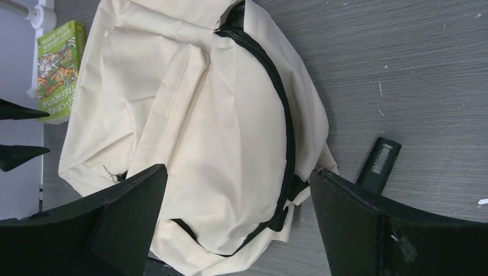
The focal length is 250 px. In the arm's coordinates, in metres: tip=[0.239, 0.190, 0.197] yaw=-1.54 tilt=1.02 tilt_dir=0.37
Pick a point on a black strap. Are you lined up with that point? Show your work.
Black strap: at (298, 185)
Going straight down, the gripper lands at: (272, 167)
Offset right in the image ≈ 0.006 m
Offset up in the image ≈ -0.019 m
Image right, in the arm's axes = (cos(yaw), sin(yaw)) = (cos(-1.54), sin(-1.54)) = (0.031, -1.000)
Image up, in the arm's axes = (-sin(yaw), cos(yaw)) = (1.000, 0.031)
Move = offset right * image right + offset up * image up = 0.006 * (0.031, -1.000) + (-0.019) * (1.000, 0.031) = (-0.019, -0.007) m
Goal = tip + move = (0.239, 0.190) + (-0.019, -0.007) = (0.220, 0.183) m
Length of the move = sqrt((-0.019)^2 + (-0.007)^2) = 0.02025 m
Lined up (within 0.02 m)? 0.02025 >= 0.02, so no
